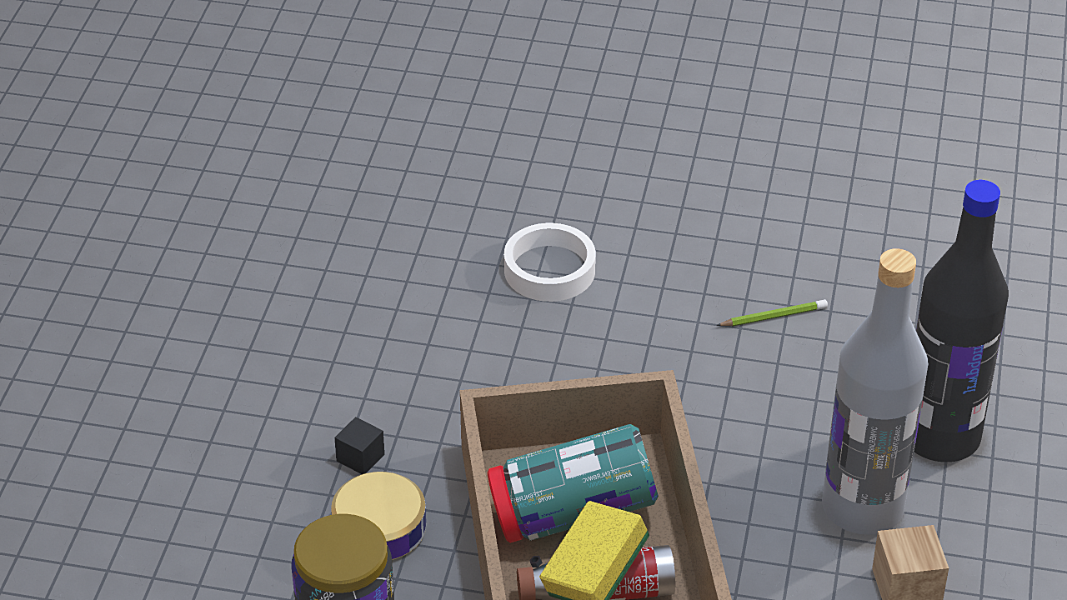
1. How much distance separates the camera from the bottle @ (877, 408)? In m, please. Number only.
2.01
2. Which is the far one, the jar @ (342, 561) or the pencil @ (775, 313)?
pencil
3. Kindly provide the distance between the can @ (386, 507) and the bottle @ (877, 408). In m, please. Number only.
0.45
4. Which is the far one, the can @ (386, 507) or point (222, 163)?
point (222, 163)
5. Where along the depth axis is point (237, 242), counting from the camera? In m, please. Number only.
2.42
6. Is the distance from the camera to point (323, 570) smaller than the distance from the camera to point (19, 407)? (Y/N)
Y.
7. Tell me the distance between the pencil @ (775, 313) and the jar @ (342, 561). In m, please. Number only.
0.60
